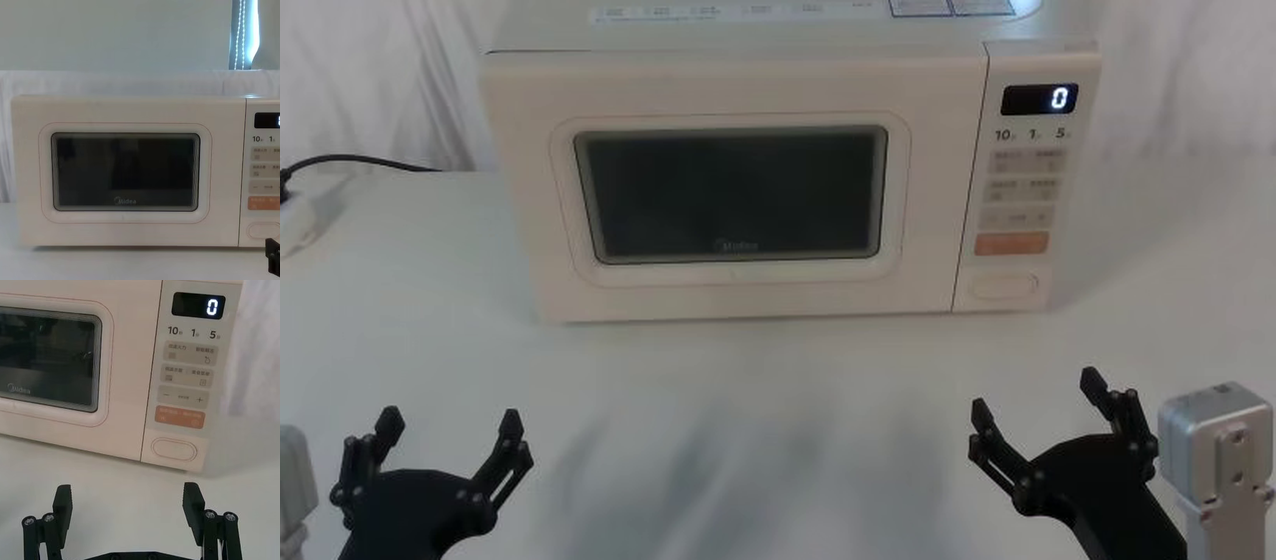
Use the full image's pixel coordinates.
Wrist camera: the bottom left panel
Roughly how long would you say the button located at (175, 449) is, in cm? 5.6
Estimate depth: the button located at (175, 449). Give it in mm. 361
